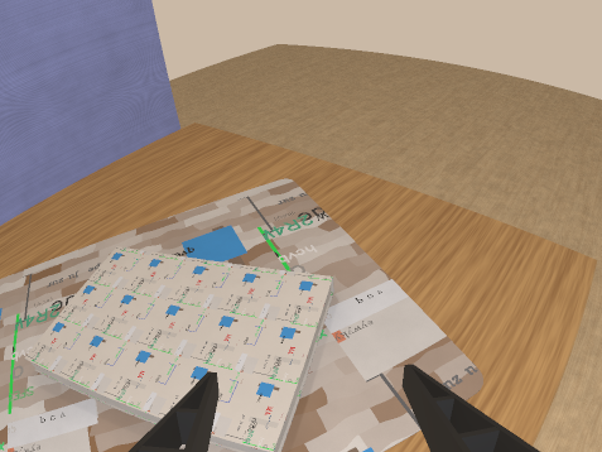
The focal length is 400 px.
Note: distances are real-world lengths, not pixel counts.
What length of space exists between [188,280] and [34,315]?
7.36 inches

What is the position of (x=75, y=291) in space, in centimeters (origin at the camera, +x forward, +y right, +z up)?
(38.7, -24.5, -7.1)

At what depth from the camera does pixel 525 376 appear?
0.262 metres

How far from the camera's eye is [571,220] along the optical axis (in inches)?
70.87

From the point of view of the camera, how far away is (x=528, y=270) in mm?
351

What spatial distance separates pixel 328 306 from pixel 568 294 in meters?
0.229

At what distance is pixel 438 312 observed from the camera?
327mm

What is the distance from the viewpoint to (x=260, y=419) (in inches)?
9.56

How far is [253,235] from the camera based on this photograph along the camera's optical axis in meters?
0.438

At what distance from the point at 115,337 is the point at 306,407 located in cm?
16.9

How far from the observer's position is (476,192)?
208.3 cm

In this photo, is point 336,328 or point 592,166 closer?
point 336,328

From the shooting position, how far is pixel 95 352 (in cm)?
29.4

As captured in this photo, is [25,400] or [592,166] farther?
[592,166]

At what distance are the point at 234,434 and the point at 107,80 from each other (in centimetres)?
67.6

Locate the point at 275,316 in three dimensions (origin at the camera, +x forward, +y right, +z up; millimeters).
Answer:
(316, -20, -72)
